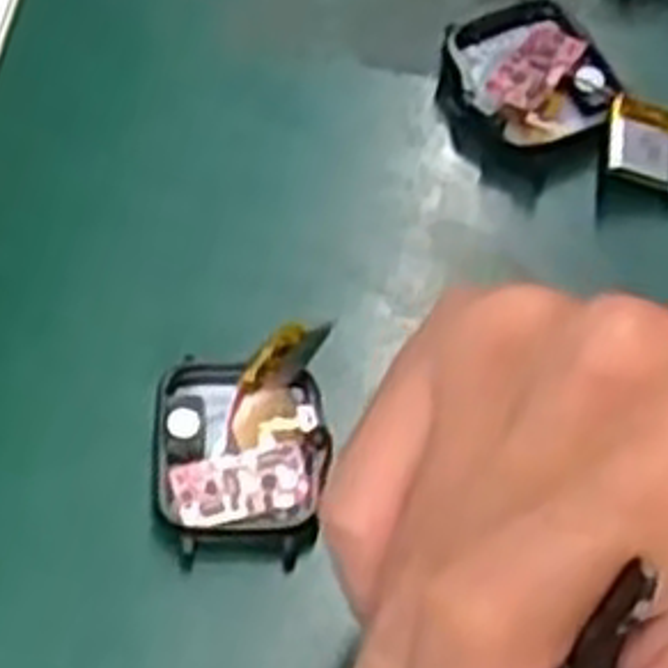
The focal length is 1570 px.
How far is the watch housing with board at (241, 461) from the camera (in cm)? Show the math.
Edge pixels: (287, 324), (287, 571)
Real span ≈ 5.6 cm
Span in pixels = 571 − 324 = 247 px
Depth = focal length × real span ÷ span in pixels = 1570 × 5.6 ÷ 247 = 35.6 cm
